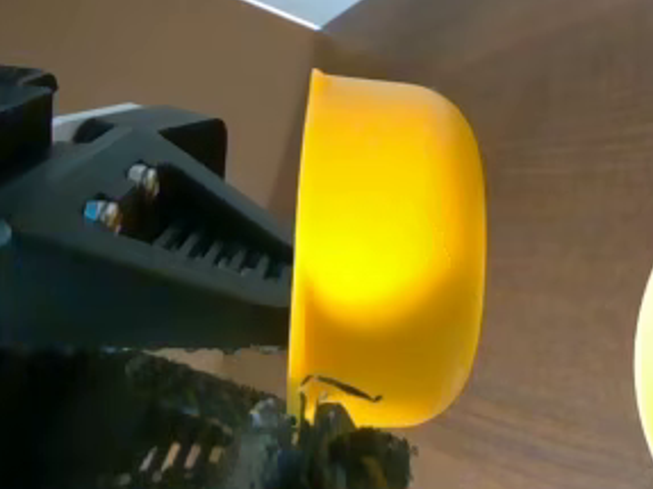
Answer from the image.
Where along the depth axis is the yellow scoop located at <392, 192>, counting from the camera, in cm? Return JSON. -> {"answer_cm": 10.7}
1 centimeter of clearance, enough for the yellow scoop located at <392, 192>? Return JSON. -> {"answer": false}
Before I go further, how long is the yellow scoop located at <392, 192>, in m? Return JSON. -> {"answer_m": 0.052}
